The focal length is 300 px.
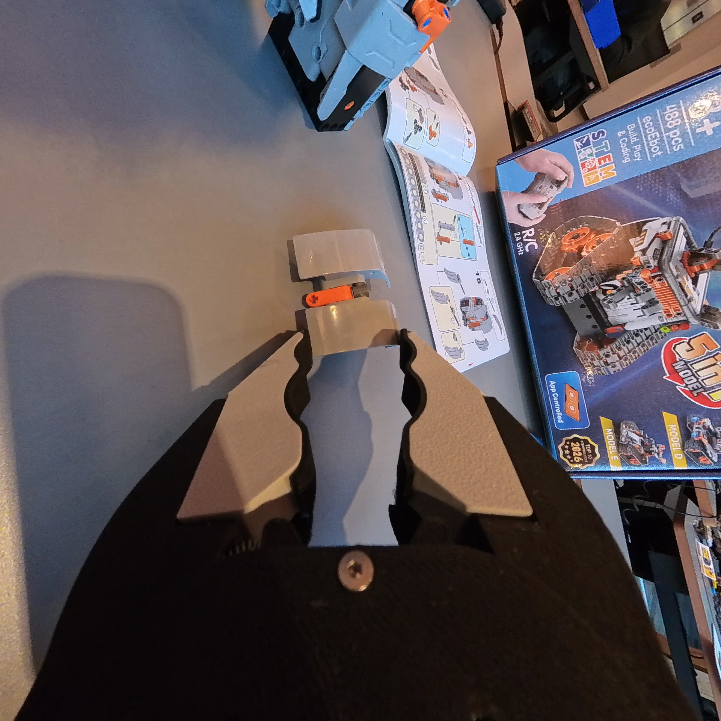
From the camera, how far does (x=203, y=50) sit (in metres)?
0.144

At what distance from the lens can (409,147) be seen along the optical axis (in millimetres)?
245

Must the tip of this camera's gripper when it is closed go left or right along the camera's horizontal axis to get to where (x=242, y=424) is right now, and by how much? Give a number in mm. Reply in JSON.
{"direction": "left", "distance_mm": 31}

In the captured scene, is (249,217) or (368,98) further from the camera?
(368,98)

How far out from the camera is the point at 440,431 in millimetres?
82

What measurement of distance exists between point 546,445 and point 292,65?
0.389 m

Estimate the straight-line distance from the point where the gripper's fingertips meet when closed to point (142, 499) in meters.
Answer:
0.108

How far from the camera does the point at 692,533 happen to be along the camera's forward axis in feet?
3.889

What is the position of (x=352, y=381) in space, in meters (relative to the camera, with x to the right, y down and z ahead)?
(-0.004, 0.012, 0.171)

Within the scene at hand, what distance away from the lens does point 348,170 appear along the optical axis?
198 millimetres

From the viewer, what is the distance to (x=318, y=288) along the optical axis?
0.160 meters

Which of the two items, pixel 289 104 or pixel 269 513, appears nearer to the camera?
pixel 269 513

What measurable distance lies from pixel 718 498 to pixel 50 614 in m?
2.036

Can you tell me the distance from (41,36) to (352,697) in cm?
20.2

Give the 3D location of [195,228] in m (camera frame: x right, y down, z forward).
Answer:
(-0.070, -0.056, 0.129)

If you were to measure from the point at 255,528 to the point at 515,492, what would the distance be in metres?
0.057

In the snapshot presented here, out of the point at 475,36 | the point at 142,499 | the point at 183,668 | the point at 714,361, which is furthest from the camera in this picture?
the point at 475,36

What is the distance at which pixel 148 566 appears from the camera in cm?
5.4

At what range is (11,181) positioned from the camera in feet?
0.310

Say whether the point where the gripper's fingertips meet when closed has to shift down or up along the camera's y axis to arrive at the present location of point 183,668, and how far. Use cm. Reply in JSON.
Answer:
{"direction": "down", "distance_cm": 5.4}

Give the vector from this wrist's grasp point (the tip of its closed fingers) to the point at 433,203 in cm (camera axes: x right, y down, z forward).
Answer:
(6.0, -11.3, 9.1)

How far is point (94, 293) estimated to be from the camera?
0.340 feet

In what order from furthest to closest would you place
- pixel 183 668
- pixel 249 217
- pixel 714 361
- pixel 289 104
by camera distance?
pixel 714 361, pixel 289 104, pixel 249 217, pixel 183 668

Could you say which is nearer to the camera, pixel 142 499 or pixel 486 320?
pixel 142 499

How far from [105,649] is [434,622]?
49 mm

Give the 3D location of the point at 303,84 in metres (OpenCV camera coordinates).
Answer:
(-0.033, -0.159, 0.175)

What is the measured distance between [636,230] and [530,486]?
0.313 meters
